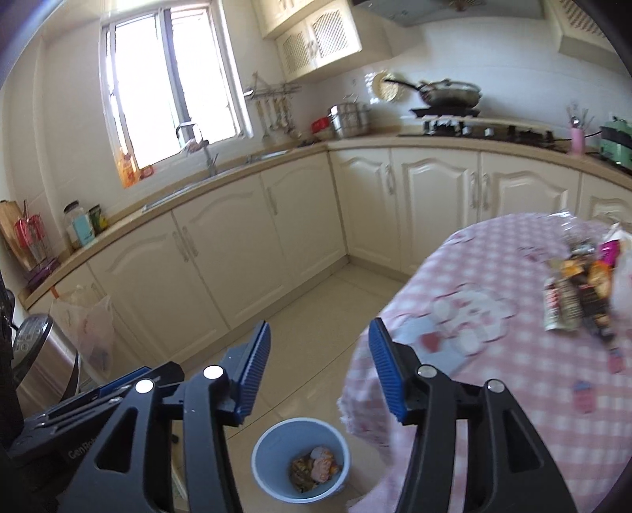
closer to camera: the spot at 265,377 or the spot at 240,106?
the spot at 265,377

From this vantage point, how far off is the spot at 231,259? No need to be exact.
107 centimeters

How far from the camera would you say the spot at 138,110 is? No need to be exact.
101 centimeters

